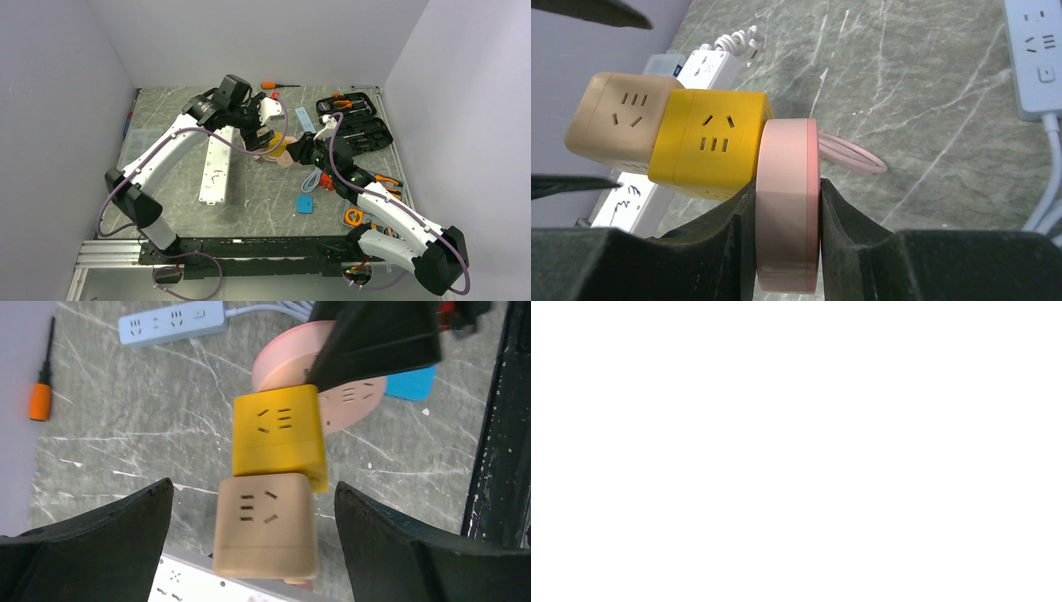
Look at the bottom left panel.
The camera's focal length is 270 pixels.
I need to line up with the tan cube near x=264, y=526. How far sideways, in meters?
0.006m to the right.
